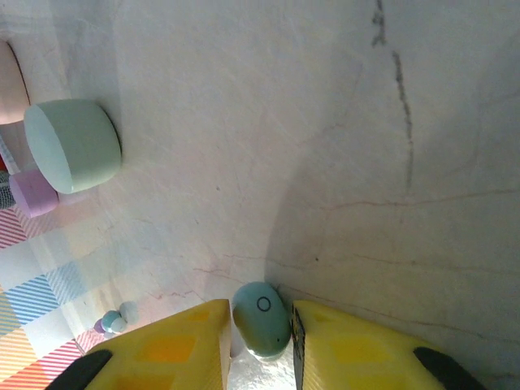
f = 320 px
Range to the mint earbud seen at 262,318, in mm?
90

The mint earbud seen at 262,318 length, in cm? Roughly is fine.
2

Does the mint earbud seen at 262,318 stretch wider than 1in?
No

